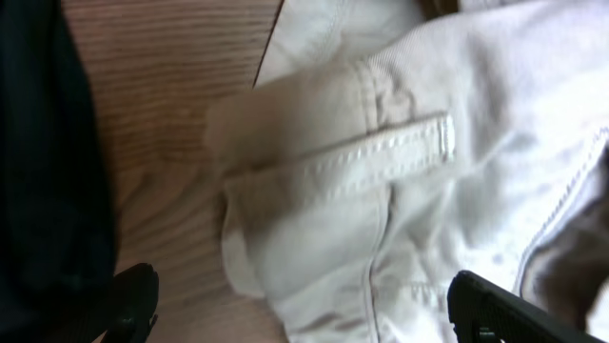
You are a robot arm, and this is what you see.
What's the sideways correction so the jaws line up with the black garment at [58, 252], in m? left by 0.105 metres
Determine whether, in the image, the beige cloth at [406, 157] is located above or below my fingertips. above
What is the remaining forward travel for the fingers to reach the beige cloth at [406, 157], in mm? 99 millimetres
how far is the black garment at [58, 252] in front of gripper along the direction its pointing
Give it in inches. 1.2 inches
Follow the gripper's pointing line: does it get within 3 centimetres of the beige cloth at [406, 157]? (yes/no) no
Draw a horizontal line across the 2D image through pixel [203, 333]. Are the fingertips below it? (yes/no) no
